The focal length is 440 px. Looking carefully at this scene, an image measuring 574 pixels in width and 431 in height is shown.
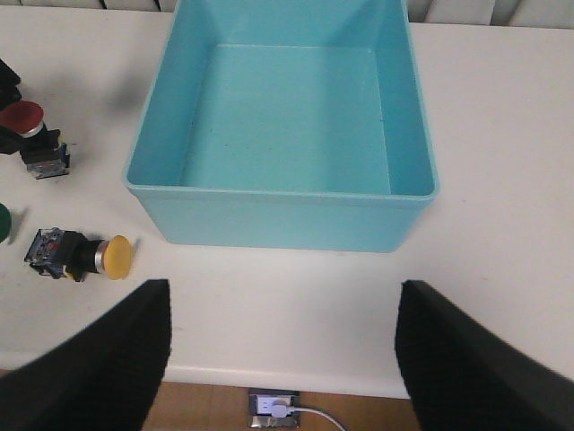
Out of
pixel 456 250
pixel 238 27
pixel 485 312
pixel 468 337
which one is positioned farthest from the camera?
pixel 238 27

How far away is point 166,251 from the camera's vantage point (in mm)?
410

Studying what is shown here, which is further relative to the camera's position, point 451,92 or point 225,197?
point 451,92

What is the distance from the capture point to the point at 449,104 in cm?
51.6

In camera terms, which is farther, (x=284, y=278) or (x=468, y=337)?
(x=284, y=278)

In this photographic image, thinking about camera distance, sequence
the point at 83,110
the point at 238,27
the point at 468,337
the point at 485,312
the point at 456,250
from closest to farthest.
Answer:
the point at 468,337, the point at 485,312, the point at 456,250, the point at 83,110, the point at 238,27

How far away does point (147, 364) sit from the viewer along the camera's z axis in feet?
0.317

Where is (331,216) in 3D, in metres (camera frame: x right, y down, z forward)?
(0.037, 0.009, 0.350)

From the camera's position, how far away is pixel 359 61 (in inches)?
21.70

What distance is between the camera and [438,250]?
16.22 inches

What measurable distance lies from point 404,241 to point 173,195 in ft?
0.715

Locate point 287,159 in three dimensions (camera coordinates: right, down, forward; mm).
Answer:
(3, -48, 467)

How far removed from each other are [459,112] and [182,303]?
0.369m

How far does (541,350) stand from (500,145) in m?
0.221

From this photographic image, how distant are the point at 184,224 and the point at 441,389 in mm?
307

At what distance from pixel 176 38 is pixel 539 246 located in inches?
15.80

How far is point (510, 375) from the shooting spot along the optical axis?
72mm

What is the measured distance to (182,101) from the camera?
465 millimetres

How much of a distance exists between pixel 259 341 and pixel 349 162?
20.5 centimetres

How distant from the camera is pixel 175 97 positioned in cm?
44.1

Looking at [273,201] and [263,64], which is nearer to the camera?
[273,201]

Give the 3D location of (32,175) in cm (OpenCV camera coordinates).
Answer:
(-25.8, -3.0, 45.7)

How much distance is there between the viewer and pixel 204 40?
53.7 cm
